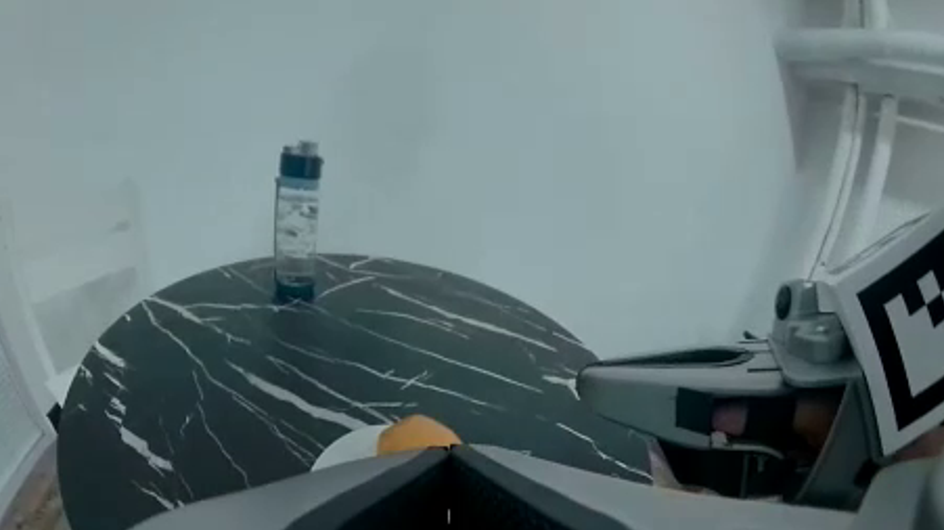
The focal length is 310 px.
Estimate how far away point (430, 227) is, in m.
0.889
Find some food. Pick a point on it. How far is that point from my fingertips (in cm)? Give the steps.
Where the fingertips would meet: pixel (472, 429), depth ≈ 11.0 cm
Food: pixel (415, 436), depth ≈ 23.9 cm
Ahead = object depth - fingertip depth = 23.9 - 11.0 = 12.9 cm
Right of the fingertips ≈ -3.7 cm
Down from the fingertips ≈ 7.0 cm
Straight-line distance = √(ahead² + right² + down²) = √(12.9² + (-3.7)² + 7.0²) = 15.1 cm
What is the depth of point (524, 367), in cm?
48.7
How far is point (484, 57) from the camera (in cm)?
73.8
